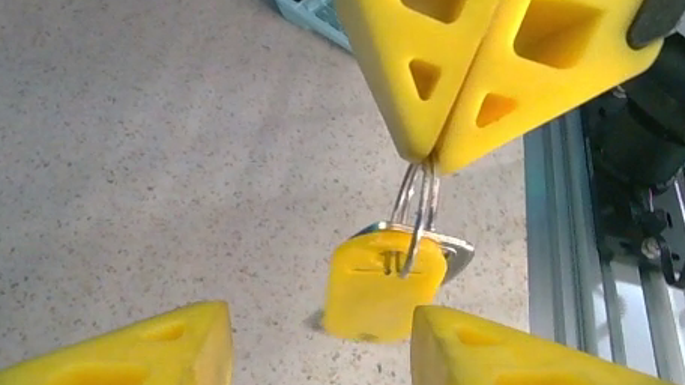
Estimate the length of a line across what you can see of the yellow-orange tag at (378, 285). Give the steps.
Physical span: about 2.0 cm
Endpoints: (329, 279), (435, 292)
Span in the image = sqrt((435 - 329)^2 + (292 - 279)^2) = 107 px
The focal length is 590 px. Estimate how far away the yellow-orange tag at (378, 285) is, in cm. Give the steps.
Distance from the camera = focal length * physical span / span in the image = 590 * 2.0 / 107 = 11.0 cm
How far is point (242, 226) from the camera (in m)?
0.430
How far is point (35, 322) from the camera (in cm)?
36.7
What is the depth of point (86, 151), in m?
0.462
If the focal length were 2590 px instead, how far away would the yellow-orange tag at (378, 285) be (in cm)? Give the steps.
Distance from the camera = focal length * physical span / span in the image = 2590 * 2.0 / 107 = 48.4 cm
